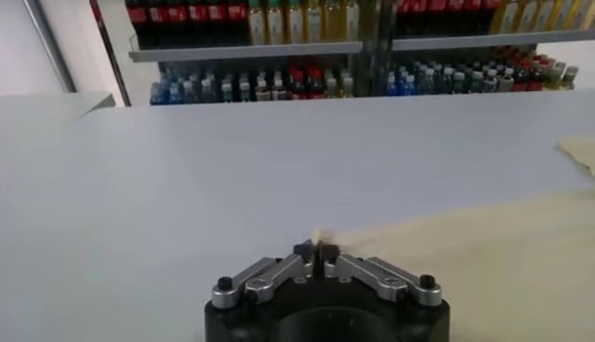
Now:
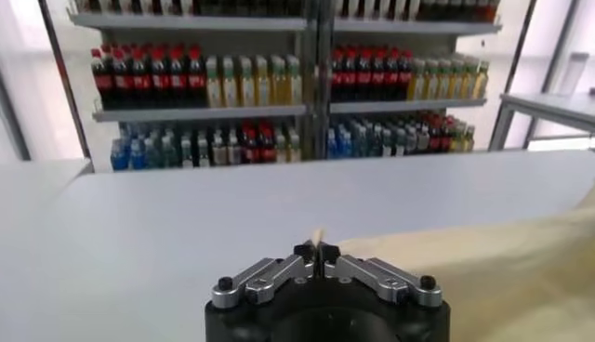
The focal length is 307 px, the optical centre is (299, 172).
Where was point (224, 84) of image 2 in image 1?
[268, 15]
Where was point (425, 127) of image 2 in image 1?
[509, 69]
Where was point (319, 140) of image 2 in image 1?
[376, 85]
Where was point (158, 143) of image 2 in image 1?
[198, 86]
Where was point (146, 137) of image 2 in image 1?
[185, 79]
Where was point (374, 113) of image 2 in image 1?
[445, 52]
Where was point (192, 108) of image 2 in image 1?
[233, 45]
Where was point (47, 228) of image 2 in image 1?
[44, 169]
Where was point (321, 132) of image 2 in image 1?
[379, 75]
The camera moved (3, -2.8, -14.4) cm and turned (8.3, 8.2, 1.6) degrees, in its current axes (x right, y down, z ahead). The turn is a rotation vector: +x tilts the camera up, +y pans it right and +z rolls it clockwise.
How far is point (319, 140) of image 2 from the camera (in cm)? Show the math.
Match in image 1: (376, 85)
Lens distortion: small
Corrected for the turn = (376, 85) rotated by (-8.3, -8.2, -1.6) degrees = (327, 132)
Shift in x = 327 - 319 = 8 px, too small to triangulate
Estimated depth ≈ 143.1 cm
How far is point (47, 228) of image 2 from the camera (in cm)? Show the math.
Match in image 1: (44, 169)
Lens distortion: small
Corrected for the turn = (44, 169) rotated by (-8.3, -8.2, -1.6) degrees = (-44, 226)
Shift in x = -44 - 47 = -91 px
Pixels from centre = -44 - 299 = -343 px
Depth = (focal length · move right - pixels from centre · move ahead) / shift = (307 · 3 - (-343) · (-14.4)) / (-91) = (921 - 4939.2) / (-91) = -4018.2 / (-91) = 44.2 cm
